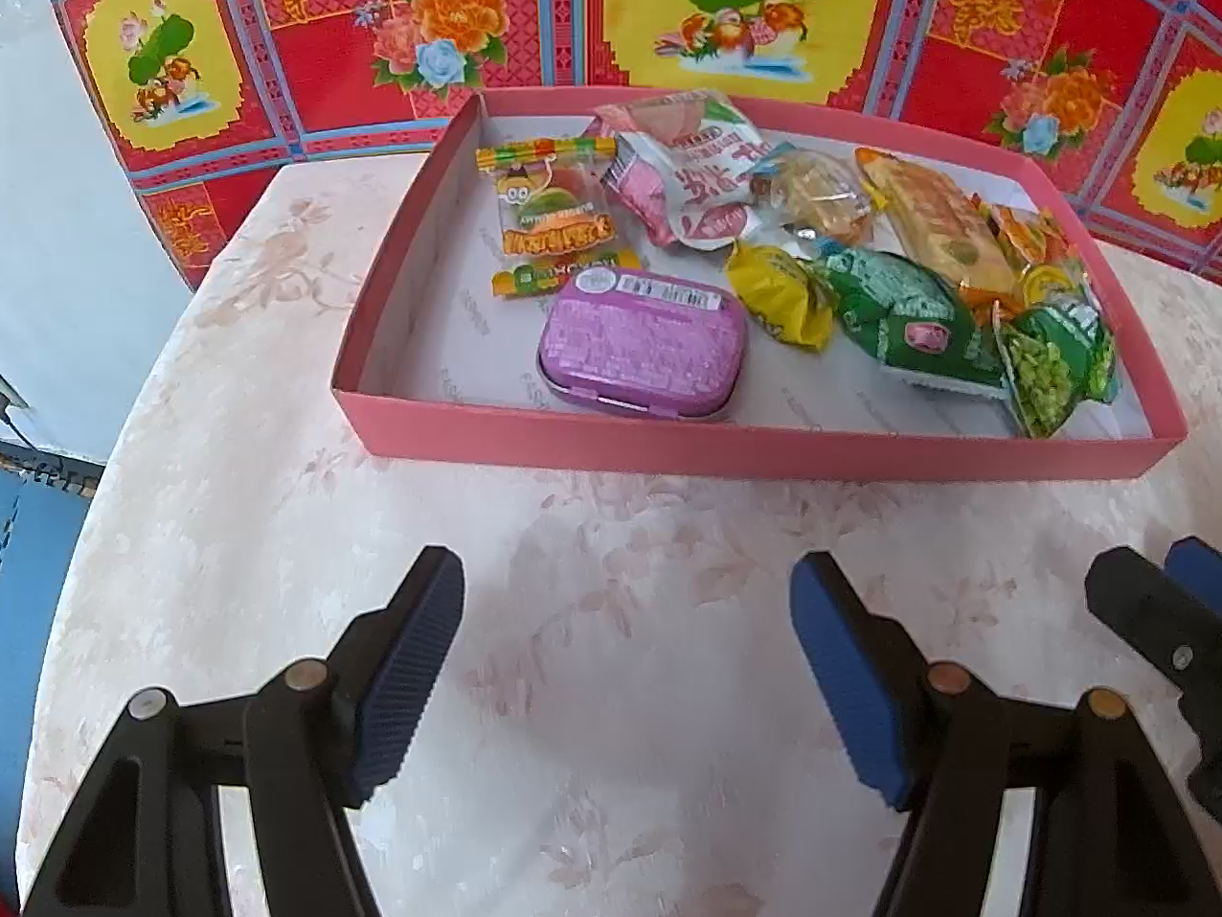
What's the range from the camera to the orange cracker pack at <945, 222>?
19.7 centimeters
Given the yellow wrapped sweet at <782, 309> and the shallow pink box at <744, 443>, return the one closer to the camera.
the shallow pink box
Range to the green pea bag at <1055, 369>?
15.3 centimeters
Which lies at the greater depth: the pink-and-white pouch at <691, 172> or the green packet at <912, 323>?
the pink-and-white pouch
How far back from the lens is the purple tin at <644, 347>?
16.2 centimeters
